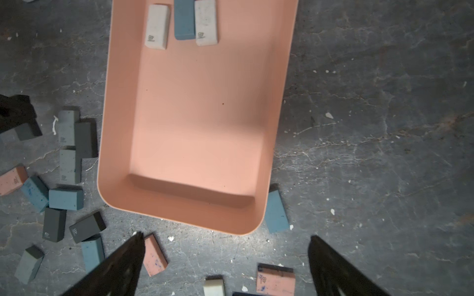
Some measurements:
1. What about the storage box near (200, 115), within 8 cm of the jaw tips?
No.
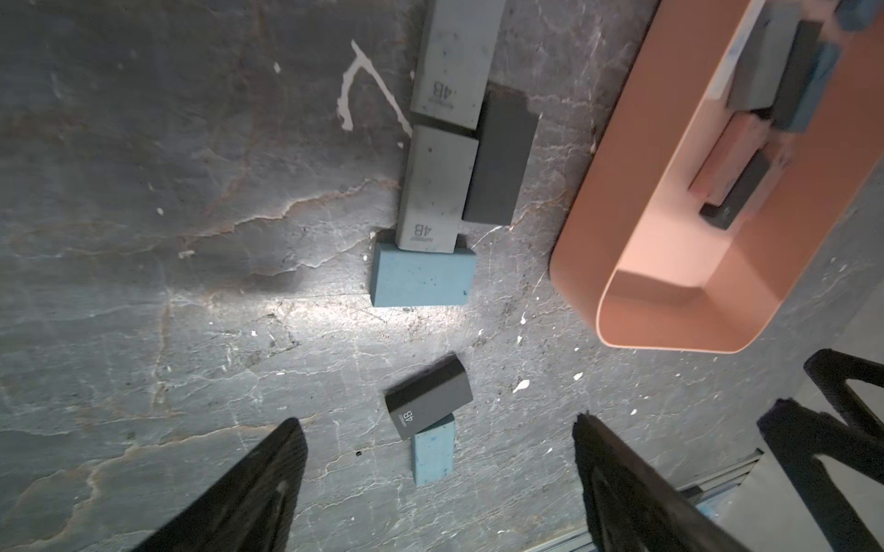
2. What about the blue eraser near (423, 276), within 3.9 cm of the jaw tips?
No.
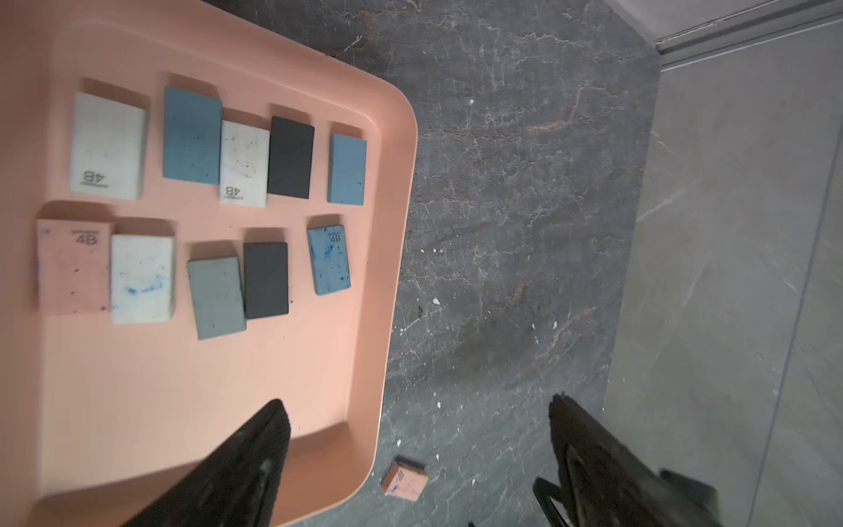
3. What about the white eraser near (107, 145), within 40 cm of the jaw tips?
Yes.
